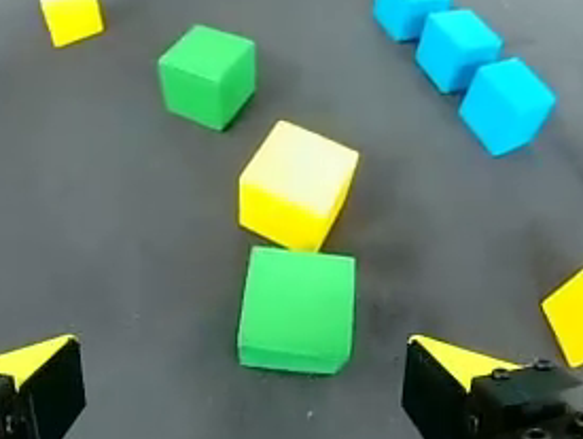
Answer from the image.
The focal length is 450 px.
The picture puts the point at (x=213, y=217) at a depth of 7 in.
The point at (x=520, y=217) is at a depth of 7 in.
The distance from the camera to the point at (x=378, y=7) is 9 in.
Seen from the camera, the point at (x=87, y=420) lies at a depth of 5 in.
Of the point at (x=51, y=323) and the point at (x=410, y=194), the camera is farther from the point at (x=410, y=194).
From the viewpoint of this photo, the point at (x=200, y=92) is 7 in away.
